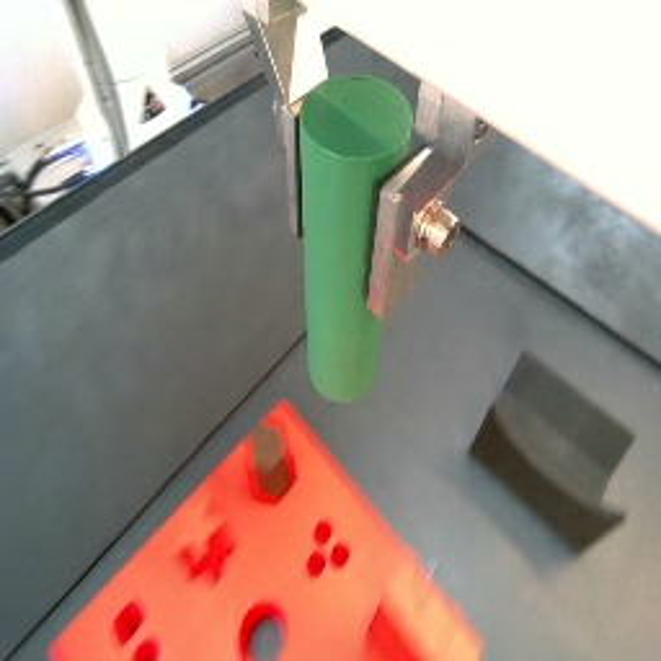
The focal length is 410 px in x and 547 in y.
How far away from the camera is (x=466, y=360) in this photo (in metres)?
0.486

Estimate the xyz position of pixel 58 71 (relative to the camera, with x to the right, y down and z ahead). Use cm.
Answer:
(-53.0, -39.5, 80.2)

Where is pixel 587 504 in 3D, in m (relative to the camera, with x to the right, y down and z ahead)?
(0.226, 0.110, 0.342)

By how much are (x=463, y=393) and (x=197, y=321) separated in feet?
0.991

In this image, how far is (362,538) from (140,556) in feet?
0.609

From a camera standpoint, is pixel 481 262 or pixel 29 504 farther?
pixel 481 262

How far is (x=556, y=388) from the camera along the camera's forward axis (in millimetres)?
432

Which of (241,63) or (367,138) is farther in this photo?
(241,63)

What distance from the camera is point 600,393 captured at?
0.464m

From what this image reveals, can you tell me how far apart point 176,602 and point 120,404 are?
151mm

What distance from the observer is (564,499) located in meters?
0.358

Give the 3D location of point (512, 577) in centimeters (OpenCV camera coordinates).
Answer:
(17.6, 17.0, 37.3)

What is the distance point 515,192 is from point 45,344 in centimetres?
56.4

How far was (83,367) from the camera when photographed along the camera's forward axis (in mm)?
368

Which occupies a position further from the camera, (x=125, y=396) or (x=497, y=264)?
(x=497, y=264)

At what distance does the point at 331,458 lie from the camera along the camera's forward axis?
42.7 centimetres

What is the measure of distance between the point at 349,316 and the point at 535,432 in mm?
361

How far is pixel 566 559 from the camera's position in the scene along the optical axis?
380mm

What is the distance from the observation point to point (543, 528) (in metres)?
0.393

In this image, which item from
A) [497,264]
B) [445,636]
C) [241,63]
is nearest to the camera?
[445,636]

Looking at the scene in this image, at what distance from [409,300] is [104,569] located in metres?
0.405

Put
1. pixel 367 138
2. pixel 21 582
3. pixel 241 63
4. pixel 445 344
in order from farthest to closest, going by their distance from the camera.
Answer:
1. pixel 241 63
2. pixel 445 344
3. pixel 21 582
4. pixel 367 138

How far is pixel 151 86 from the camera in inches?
20.96
